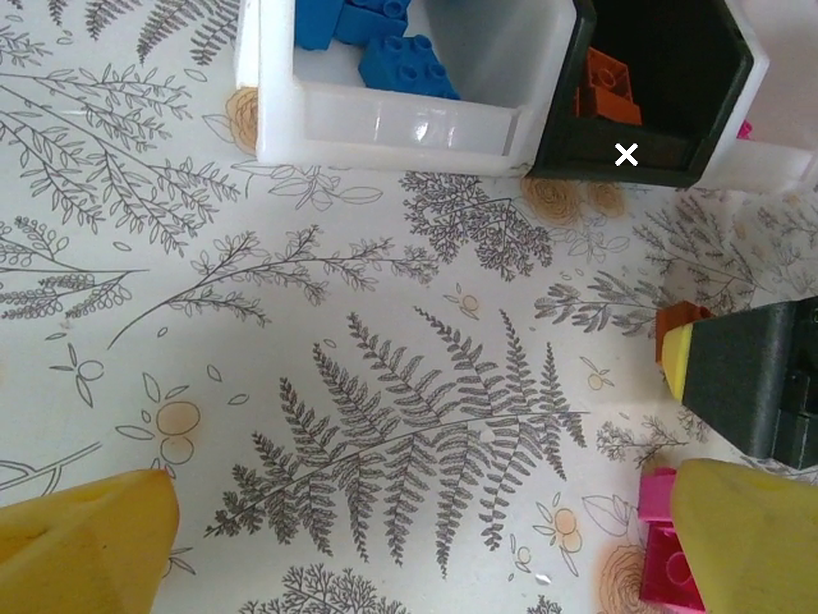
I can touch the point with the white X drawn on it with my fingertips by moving 4.1 inches right, 1.3 inches up and 7.4 inches forward.
